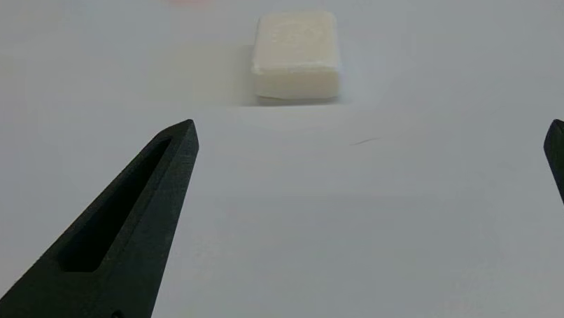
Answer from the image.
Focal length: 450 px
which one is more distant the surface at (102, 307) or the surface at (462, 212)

the surface at (462, 212)

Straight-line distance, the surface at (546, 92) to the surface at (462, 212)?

15.9 cm

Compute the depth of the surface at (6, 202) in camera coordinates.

29.3 cm

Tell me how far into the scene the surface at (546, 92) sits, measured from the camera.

34.2 cm

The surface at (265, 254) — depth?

25.0 cm

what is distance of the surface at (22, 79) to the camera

39.9 cm

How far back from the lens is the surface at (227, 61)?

40.2 cm

